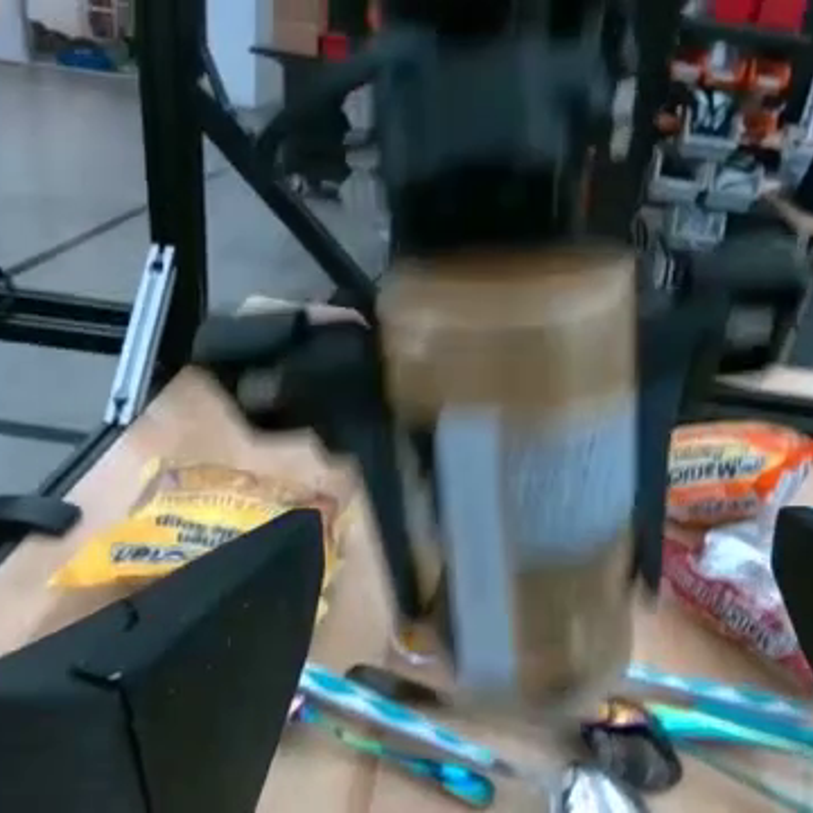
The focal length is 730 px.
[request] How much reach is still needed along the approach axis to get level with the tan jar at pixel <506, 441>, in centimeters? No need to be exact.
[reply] Close to 5 centimeters.
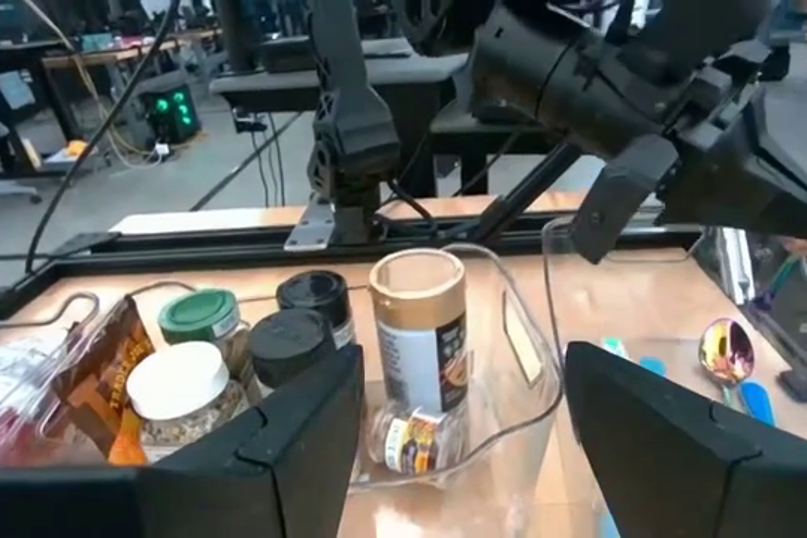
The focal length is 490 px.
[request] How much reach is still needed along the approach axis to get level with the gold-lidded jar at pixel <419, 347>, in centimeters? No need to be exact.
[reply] Close to 16 centimeters.
